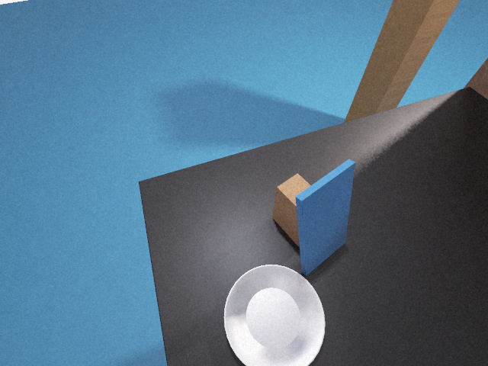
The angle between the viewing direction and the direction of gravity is 34°.
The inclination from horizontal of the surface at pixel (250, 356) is 31°.
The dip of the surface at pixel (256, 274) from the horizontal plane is 31°.
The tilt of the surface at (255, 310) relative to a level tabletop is 0°.
